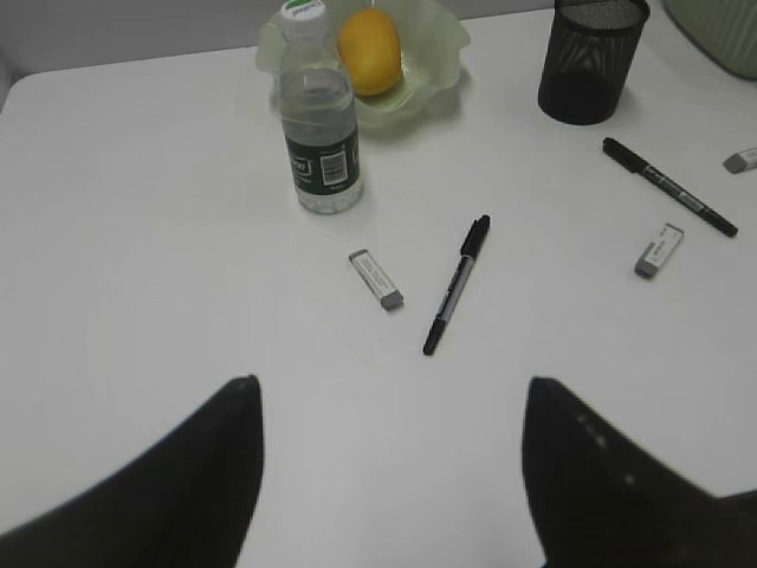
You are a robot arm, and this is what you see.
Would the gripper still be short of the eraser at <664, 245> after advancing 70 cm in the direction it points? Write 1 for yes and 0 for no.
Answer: 0
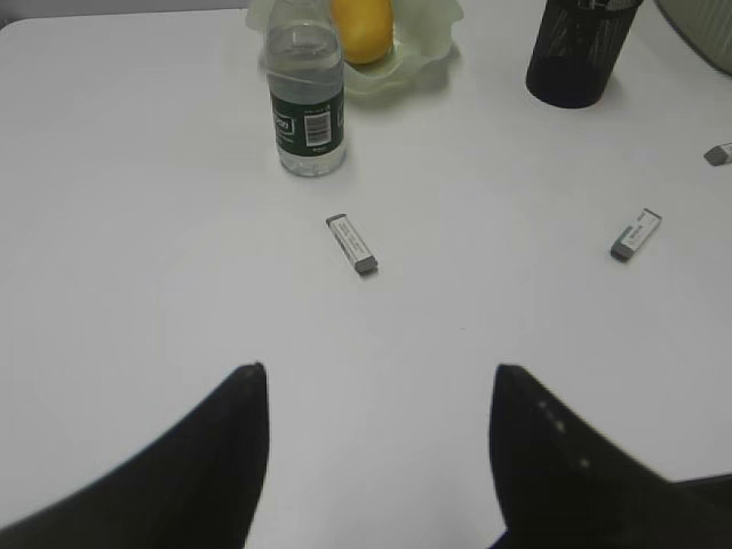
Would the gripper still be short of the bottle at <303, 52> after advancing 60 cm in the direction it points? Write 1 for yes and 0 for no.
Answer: 0
